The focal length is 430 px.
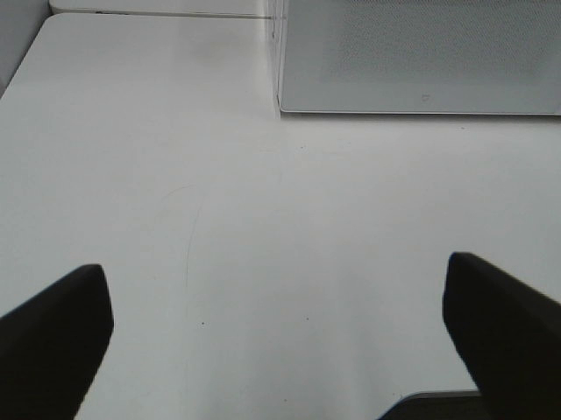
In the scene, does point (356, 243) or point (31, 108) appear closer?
point (356, 243)

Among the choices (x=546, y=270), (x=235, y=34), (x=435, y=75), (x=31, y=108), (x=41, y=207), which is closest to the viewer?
(x=546, y=270)

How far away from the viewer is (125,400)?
32.6 centimetres

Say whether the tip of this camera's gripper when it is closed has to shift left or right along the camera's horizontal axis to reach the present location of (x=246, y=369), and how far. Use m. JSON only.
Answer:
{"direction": "left", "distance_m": 0.025}

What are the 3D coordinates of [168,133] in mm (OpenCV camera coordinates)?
(-133, -70, 524)

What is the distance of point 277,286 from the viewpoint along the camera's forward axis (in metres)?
0.390

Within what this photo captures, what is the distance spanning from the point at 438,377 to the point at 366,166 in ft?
0.759

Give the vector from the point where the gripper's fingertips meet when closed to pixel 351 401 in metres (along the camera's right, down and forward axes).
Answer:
(0.054, 0.127, 0.208)

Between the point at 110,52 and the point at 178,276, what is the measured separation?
0.402 meters

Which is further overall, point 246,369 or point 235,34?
point 235,34

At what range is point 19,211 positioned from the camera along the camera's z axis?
0.442 metres

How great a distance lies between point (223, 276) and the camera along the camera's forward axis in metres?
0.396

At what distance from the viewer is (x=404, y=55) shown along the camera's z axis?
19.13 inches

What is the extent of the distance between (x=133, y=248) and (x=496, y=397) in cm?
36.7

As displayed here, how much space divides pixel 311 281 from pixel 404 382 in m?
0.110

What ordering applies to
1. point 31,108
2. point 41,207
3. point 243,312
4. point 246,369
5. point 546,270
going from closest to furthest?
point 246,369
point 243,312
point 546,270
point 41,207
point 31,108

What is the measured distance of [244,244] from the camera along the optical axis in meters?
0.419

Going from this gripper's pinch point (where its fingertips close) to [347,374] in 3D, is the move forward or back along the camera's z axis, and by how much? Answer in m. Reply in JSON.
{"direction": "forward", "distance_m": 0.220}

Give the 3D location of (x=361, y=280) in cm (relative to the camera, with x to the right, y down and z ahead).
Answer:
(7.6, 8.2, 39.6)

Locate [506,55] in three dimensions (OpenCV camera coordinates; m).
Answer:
(0.256, -0.153, 0.492)

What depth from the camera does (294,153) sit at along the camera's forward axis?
505 millimetres

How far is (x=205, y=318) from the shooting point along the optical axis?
369 millimetres

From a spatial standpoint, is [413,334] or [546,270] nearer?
[413,334]

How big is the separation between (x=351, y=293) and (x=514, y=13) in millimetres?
337

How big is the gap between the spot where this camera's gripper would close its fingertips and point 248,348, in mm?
252

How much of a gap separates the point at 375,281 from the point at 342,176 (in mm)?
131

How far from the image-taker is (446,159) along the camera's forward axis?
502 millimetres
